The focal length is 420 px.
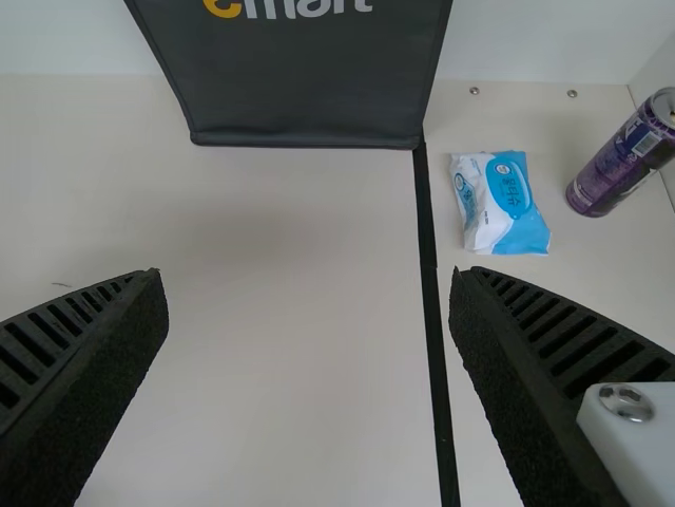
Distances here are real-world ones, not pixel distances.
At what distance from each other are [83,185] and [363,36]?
0.38 meters

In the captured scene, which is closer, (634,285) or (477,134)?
(634,285)

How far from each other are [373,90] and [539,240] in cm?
24.6

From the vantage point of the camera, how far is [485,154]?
0.48m

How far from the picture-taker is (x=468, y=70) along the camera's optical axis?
586 mm

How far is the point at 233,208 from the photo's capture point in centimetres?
50.1

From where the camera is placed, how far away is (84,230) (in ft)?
1.59

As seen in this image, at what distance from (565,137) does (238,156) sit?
0.44 m

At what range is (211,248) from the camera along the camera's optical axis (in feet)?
1.57

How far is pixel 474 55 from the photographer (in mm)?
565

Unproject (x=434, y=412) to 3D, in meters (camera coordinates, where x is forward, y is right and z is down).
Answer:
(0.407, 0.094, 0.157)

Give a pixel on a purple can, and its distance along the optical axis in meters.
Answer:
(623, 160), 0.418 meters

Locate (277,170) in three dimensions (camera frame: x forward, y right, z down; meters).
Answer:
(0.525, -0.077, -0.104)

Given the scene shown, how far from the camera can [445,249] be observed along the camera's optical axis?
0.48 metres

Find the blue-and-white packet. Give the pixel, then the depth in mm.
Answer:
[501,206], 442 mm

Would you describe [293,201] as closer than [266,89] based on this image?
No

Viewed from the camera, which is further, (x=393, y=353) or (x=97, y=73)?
(x=97, y=73)

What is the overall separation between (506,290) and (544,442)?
4.1cm

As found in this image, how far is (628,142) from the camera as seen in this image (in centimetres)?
40.6
